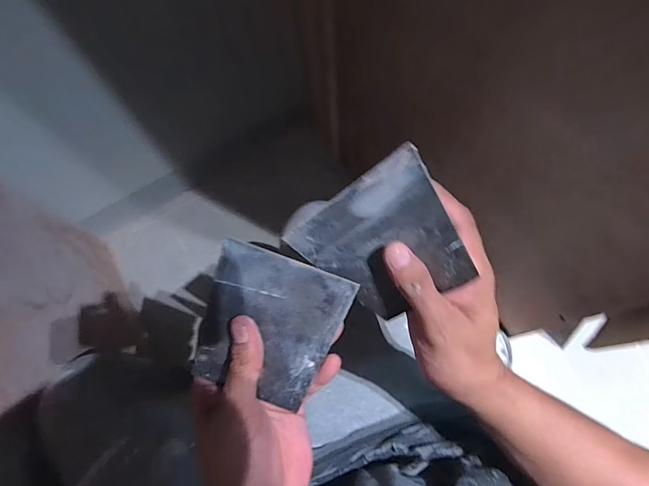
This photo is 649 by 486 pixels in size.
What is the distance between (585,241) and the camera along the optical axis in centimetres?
43.4

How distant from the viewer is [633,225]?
0.37 m

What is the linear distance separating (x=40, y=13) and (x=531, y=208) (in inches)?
30.84

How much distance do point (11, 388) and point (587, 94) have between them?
2.325 ft

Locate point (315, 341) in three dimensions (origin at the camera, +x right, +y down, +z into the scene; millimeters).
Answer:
(-5, 67, 273)

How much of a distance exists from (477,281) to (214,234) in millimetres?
908

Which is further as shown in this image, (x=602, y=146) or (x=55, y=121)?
(x=55, y=121)

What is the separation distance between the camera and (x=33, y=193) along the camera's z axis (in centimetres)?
74.7

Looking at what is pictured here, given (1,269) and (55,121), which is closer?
(1,269)

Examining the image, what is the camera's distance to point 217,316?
278mm

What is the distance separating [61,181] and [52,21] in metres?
0.28

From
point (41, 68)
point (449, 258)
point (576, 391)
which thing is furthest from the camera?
point (576, 391)

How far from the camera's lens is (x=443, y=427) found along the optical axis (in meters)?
0.40

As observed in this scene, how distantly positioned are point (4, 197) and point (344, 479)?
70.9cm

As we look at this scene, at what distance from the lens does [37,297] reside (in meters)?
0.63

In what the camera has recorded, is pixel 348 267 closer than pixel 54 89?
Yes

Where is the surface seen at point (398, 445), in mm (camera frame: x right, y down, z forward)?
(75, 202, 394)

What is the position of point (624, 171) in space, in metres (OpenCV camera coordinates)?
(0.277, -0.066, 0.357)

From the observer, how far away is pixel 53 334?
2.016ft

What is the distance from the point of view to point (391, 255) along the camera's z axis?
0.835 ft

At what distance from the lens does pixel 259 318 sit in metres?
0.28

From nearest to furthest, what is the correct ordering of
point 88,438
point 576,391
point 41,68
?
point 88,438
point 41,68
point 576,391

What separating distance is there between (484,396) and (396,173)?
16.7cm
